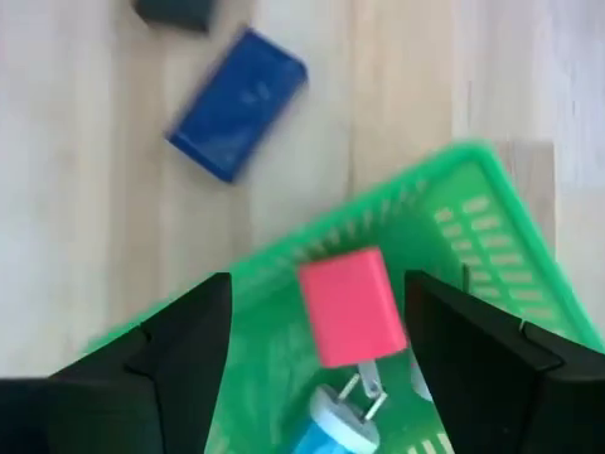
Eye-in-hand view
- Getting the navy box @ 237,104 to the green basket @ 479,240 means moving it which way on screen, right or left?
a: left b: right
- b
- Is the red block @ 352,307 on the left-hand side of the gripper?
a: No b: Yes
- a
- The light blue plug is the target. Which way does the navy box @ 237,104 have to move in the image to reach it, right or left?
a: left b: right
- b
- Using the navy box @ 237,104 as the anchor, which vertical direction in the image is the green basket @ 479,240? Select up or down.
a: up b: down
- b
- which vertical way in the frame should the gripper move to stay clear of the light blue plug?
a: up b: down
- a
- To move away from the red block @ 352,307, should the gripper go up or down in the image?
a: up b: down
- a
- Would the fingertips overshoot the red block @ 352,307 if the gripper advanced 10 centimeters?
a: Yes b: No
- a
